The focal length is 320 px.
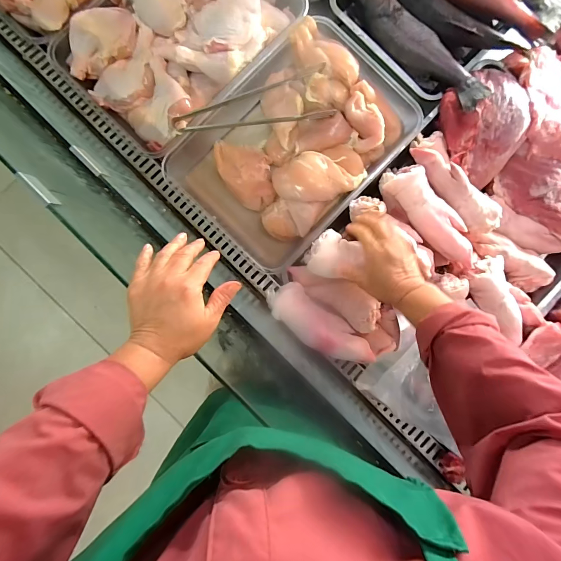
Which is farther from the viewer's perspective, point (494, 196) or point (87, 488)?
point (494, 196)

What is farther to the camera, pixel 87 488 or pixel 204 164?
pixel 204 164

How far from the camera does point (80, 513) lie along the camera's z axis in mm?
279

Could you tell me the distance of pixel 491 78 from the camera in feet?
1.68

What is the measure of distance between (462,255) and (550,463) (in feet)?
1.10

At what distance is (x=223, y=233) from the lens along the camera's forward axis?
574mm

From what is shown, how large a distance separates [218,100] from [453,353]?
0.55 m

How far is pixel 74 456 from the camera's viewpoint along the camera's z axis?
0.871 ft

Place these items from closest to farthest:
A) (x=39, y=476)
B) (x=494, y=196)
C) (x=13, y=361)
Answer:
(x=39, y=476) → (x=494, y=196) → (x=13, y=361)

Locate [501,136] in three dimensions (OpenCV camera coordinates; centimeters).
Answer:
(39.6, -25.9, 52.1)

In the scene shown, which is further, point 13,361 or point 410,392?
point 13,361

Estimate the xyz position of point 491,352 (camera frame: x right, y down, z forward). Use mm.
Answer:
(221, 73, 327)

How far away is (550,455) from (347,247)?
0.32m

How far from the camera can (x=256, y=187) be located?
23.32 inches

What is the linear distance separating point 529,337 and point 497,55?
0.59 metres

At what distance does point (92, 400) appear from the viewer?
0.934ft

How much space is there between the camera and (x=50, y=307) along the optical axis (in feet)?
4.53

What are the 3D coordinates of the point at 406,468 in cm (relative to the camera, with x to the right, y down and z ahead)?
(17.5, 25.4, 45.8)

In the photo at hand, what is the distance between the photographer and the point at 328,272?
48.3cm

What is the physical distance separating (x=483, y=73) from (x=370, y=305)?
1.544ft

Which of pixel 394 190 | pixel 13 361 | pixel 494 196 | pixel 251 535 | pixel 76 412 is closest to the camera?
pixel 251 535

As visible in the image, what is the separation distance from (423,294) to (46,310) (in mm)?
1489

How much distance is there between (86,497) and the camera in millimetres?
275
